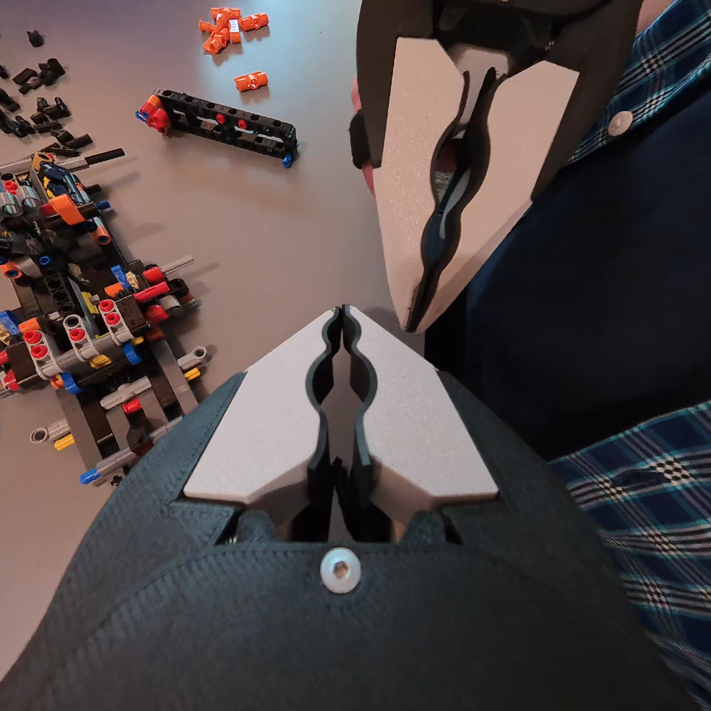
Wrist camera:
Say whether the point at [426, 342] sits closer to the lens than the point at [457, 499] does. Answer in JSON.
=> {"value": false}
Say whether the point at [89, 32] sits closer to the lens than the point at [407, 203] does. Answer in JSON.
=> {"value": false}
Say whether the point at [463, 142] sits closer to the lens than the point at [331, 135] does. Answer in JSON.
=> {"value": true}
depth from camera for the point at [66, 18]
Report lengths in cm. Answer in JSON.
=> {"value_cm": 26.4}
